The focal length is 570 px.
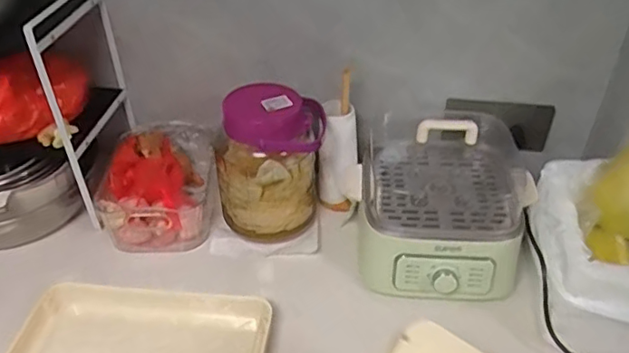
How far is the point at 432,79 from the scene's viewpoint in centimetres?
88.7

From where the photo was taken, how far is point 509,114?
0.897 metres

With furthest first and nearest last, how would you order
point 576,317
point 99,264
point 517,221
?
1. point 99,264
2. point 517,221
3. point 576,317

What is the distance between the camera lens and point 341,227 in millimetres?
939

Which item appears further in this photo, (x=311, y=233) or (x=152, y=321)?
(x=311, y=233)

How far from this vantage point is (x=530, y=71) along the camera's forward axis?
2.892 ft

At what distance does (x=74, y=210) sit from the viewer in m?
0.934

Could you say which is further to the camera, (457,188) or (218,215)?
(218,215)

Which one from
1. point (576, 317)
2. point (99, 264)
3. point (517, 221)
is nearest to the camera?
point (576, 317)

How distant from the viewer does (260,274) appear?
89.6 centimetres

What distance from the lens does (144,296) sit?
0.805m

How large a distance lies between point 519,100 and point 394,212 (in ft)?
0.936

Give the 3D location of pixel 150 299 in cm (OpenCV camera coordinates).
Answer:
(-23.0, 17.3, 80.4)

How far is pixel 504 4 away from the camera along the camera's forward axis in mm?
838

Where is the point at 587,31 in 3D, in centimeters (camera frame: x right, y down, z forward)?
(40.1, -21.4, 84.0)

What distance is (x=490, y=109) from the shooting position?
0.892m

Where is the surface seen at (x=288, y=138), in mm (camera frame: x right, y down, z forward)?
(-37, -54, 822)

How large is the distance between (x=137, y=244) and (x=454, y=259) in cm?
48.3

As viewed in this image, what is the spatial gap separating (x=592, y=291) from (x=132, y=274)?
0.656 meters

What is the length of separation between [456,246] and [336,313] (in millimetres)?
271

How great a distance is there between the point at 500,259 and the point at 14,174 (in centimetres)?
72.0

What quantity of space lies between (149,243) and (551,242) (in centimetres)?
58.5

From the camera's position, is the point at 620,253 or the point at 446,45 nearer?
the point at 620,253
